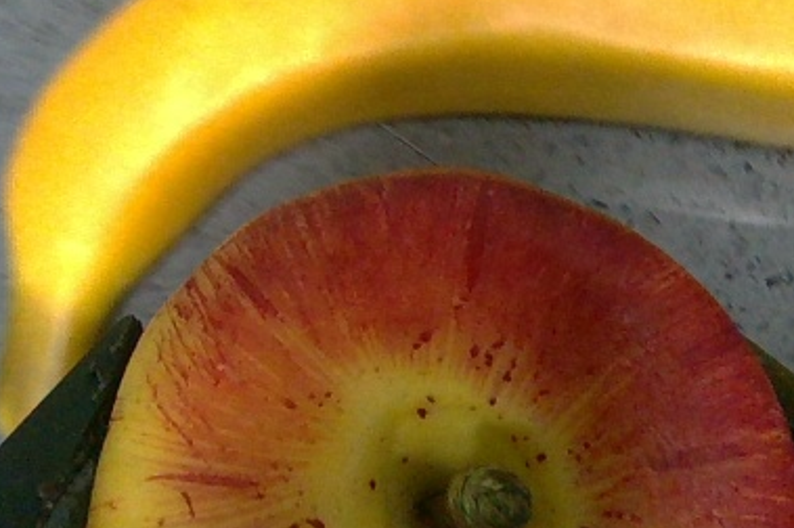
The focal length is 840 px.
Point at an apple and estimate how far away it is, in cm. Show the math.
Pixel: (438, 411)
Opposite edges: (118, 406), (778, 406)
Size in the image = 778 - 118 = 660 px
Physical size ~ 5.5 cm
Depth = focal length * physical size / size in the image = 840 * 5.5 / 660 = 7.0 cm
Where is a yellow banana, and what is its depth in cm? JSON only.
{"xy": [740, 26], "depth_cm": 13.5}
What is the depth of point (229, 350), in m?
0.070
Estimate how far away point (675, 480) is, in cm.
6.4
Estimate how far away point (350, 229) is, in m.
0.073
